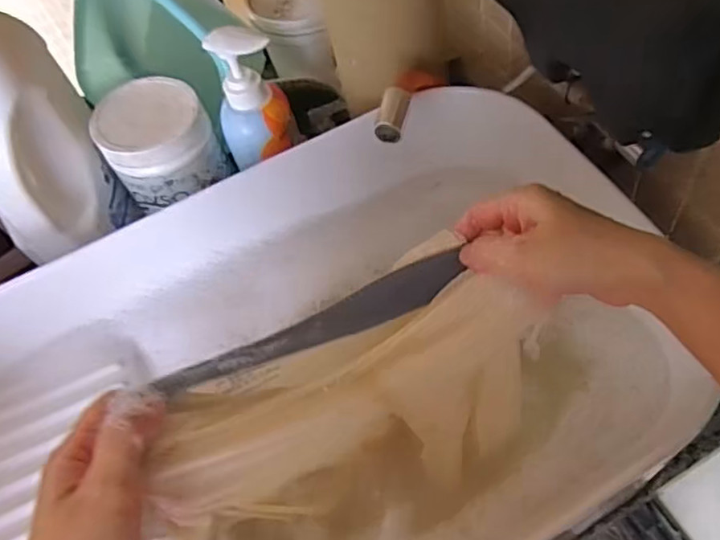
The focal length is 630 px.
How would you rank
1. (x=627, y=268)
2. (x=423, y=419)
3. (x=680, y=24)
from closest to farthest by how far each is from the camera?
(x=680, y=24)
(x=627, y=268)
(x=423, y=419)

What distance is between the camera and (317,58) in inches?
29.85

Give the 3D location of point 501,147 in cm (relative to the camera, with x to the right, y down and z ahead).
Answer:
(14.2, -12.3, 62.3)

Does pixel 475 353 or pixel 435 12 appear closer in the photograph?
pixel 475 353

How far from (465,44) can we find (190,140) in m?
0.337

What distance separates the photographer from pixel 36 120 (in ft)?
1.828

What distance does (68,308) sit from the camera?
568 millimetres

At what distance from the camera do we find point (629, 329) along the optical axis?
496 millimetres

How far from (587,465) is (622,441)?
34mm

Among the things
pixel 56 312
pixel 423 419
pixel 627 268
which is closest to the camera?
pixel 627 268

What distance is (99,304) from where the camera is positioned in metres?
0.578

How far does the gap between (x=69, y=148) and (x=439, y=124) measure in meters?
0.333

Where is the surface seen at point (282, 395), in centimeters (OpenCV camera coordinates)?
(-4.4, 7.3, 37.4)

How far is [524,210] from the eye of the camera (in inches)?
14.65

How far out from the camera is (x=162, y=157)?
23.39 inches

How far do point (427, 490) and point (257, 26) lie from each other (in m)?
0.554

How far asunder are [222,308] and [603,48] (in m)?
0.400

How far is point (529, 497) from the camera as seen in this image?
1.390 feet

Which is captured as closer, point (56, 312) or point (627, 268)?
point (627, 268)

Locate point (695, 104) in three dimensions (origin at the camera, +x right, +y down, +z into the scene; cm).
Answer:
(17.2, -8.5, 30.5)

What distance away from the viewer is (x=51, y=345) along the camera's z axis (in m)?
0.566

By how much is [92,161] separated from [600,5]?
468 millimetres

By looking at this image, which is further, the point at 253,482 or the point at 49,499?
the point at 253,482
